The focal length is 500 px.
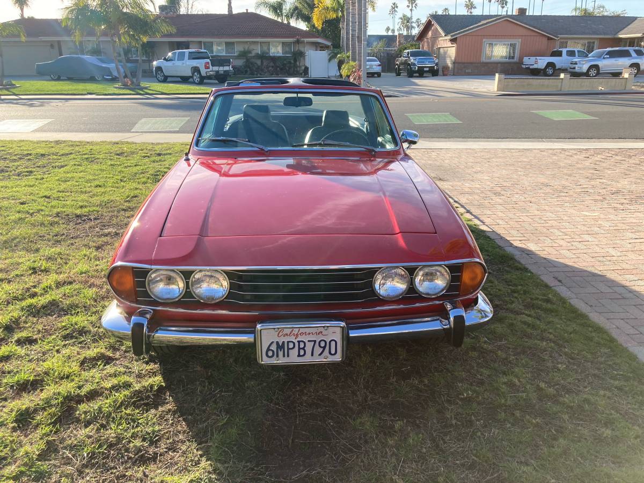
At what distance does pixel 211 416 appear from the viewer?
2.55 metres

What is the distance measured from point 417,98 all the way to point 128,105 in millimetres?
10358

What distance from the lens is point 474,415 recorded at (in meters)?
2.55

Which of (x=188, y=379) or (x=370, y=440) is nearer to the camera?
(x=370, y=440)

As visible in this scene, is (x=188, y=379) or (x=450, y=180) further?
(x=450, y=180)

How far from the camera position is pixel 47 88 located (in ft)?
75.5

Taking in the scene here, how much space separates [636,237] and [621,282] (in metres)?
1.27

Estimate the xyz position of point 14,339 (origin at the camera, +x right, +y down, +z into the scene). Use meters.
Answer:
(-1.95, 0.63, 3.17)

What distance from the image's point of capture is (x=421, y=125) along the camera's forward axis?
1283 centimetres

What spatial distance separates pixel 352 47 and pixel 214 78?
25.3 feet

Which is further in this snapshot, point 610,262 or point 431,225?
point 610,262

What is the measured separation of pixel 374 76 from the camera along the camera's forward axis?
35.5 metres

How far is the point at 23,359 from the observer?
2.98m

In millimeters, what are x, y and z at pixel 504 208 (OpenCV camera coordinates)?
(2196, -397, 5992)

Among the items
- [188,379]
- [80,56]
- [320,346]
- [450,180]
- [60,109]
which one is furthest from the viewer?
[80,56]

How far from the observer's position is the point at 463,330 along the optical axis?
243cm

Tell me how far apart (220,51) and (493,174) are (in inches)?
1299

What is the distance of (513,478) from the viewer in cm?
215

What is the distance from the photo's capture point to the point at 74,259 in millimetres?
4391

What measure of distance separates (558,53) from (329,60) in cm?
1507

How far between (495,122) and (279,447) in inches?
486

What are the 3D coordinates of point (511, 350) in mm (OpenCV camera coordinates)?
(1183, 681, 3109)

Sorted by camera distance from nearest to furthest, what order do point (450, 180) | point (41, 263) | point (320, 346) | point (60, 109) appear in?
point (320, 346)
point (41, 263)
point (450, 180)
point (60, 109)
